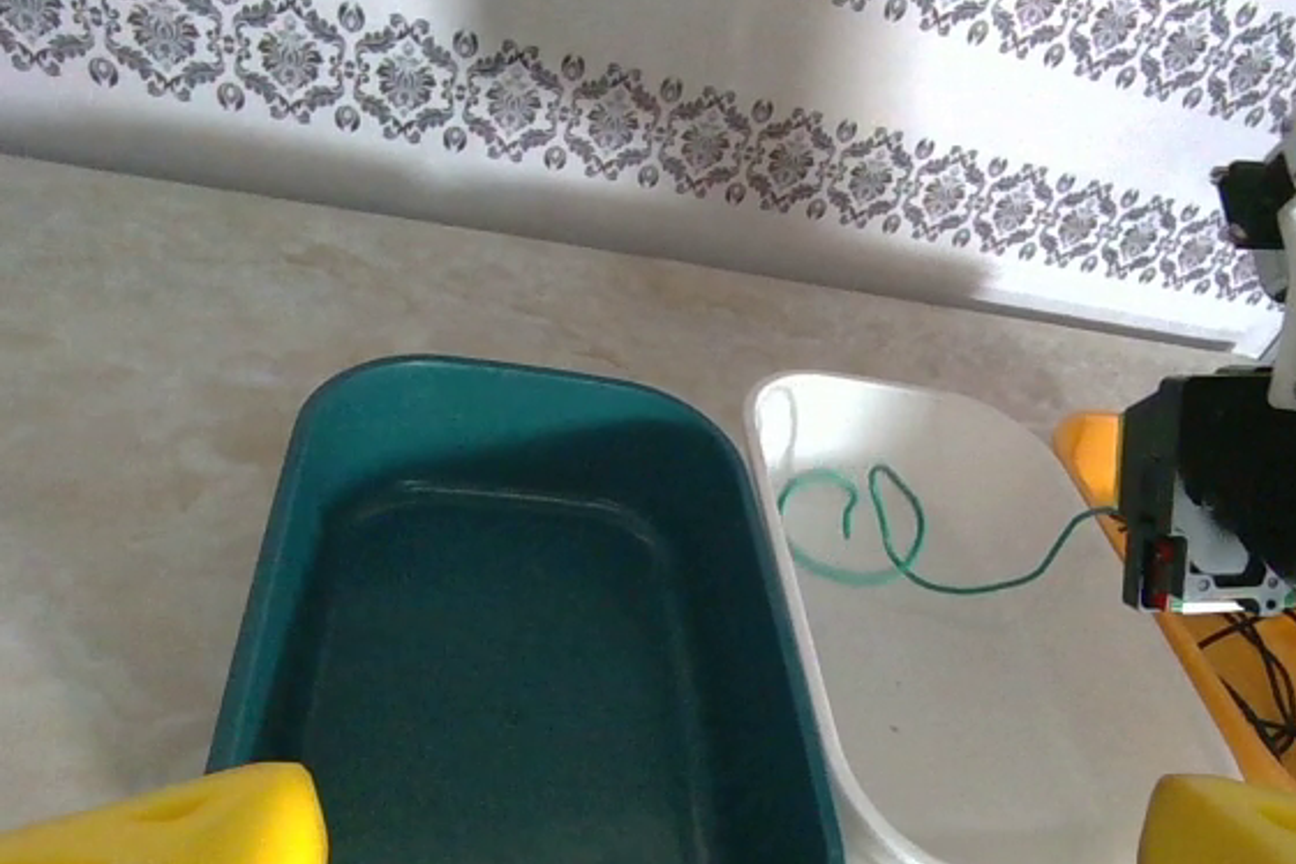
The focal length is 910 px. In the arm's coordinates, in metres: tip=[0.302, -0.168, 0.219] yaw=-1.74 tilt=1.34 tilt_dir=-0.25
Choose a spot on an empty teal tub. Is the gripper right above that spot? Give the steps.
Empty teal tub: at (784, 687)
Going straight down, the gripper lands: below the picture
Gap right in the picture ≈ 0.066 m
Gap up in the picture ≈ 0.131 m
Picture right, in the arm's axes = (cos(yaw), sin(yaw)) = (cos(-1.74), sin(-1.74)) = (-0.168, -0.986)
Picture up, in the arm's axes = (-sin(yaw), cos(yaw)) = (0.986, -0.168)
Move = gap right × picture right + gap up × picture up = 0.066 × (-0.168, -0.986) + 0.131 × (0.986, -0.168) = (0.118, -0.087) m
New position = tip + move = (0.302, -0.168) + (0.118, -0.087) = (0.420, -0.255) m
Distance to move = √(0.118² + (-0.087)²) = 0.147 m
Lined up (within 0.02 m)? 0.147 ≥ 0.02, so no
